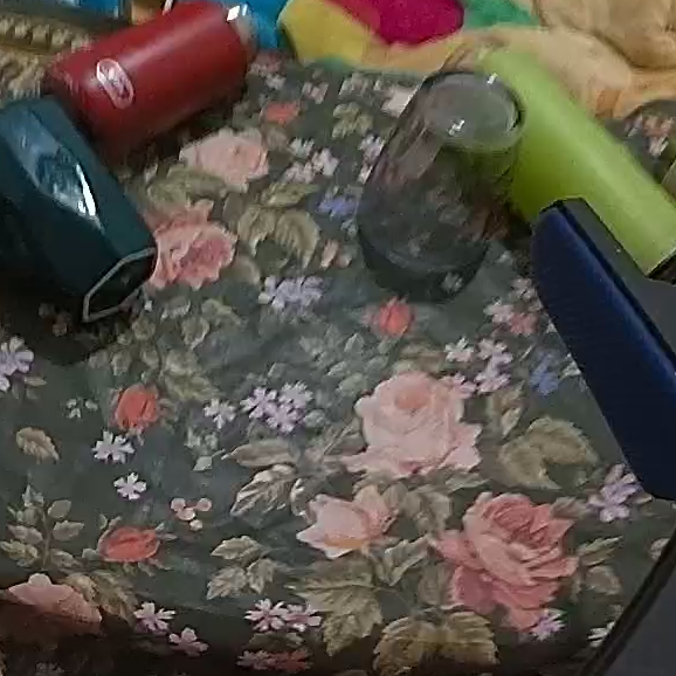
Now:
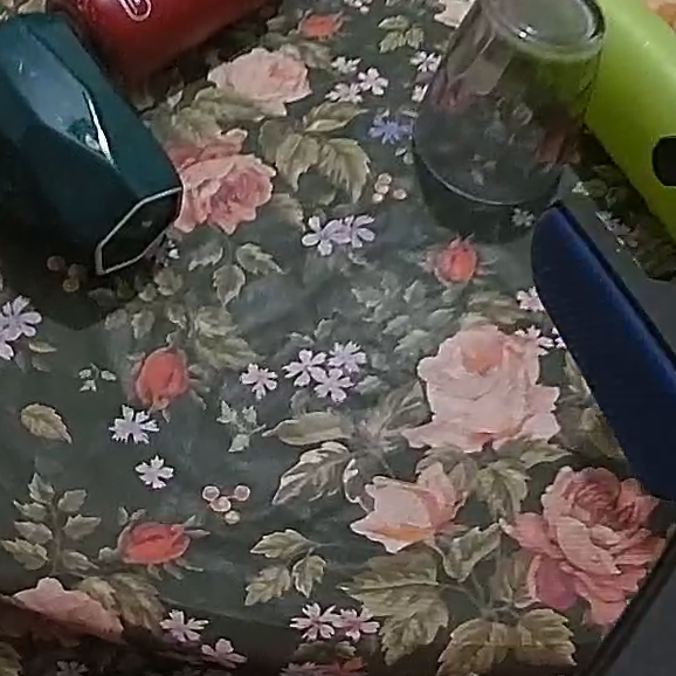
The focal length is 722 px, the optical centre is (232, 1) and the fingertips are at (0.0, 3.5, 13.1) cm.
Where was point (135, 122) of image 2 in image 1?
[117, 190]
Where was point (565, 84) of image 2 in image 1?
[487, 170]
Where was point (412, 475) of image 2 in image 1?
[349, 494]
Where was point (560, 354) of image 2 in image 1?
[486, 395]
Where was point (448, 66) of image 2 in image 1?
[389, 150]
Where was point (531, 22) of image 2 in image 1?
[460, 116]
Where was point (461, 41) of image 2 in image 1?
[400, 130]
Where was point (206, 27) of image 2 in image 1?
[180, 112]
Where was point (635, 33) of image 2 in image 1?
[558, 123]
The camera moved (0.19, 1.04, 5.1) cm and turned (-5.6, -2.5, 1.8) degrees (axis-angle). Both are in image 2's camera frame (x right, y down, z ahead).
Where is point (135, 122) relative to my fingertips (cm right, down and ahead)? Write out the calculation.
Match in image 1: (117, 190)
Lens distortion: too large to triangulate
Depth: about 26.3 cm
Right of the camera = (x - centre x) * depth / focal length = (135 - 232) * 26.3 / 722 = -3.5 cm
Down from the camera = (y - centre y) * depth / focal length = (122 - 1) * 26.3 / 722 = 4.4 cm
From the fingertips = (right, down, depth) - fingertips = (-3.5, 4.4, 26.3) - (0.0, 3.5, 13.1) = (-3.5, 0.9, 13.2) cm
If I closed now, would that point be between the fingertips? no
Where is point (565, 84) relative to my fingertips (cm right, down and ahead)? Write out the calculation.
Match in image 1: (487, 170)
Lens distortion: too large to triangulate
Depth: about 25.7 cm
Right of the camera: about 12.9 cm
Down from the camera: about 3.2 cm
From the fingertips = (right, down, depth) - fingertips = (12.9, 3.2, 25.7) - (0.0, 3.5, 13.1) = (12.9, -0.3, 12.6) cm
If I closed now, would that point be between the fingertips? no
